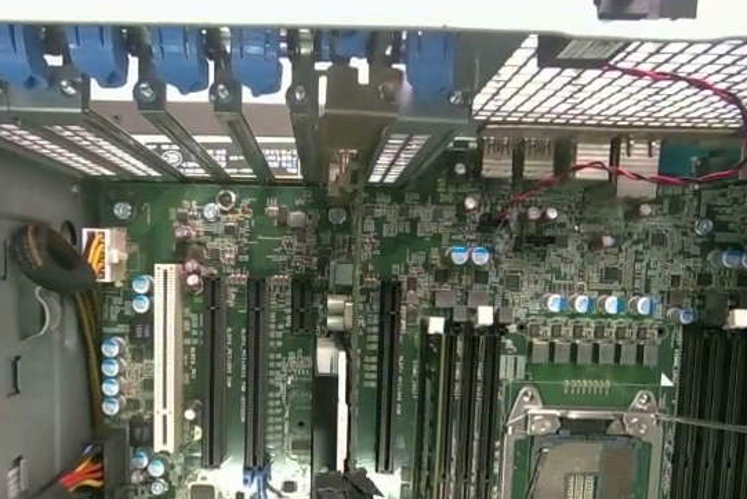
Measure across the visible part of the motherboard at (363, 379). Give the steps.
True size ≈ 27.0 cm
Edges: (104, 373), (678, 387)
Size in the image = √((678 - 104)² + (387 - 373)²) = 574 px
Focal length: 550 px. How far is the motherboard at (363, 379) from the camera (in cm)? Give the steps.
Depth = focal length × true size / size in the image = 550 × 27.0 / 574 = 25.9 cm
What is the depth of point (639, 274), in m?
0.252
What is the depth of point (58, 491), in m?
0.211
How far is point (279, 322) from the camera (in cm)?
25.5
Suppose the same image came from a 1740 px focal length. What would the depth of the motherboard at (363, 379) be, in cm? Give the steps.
Depth = focal length × true size / size in the image = 1740 × 27.0 / 574 = 81.8 cm
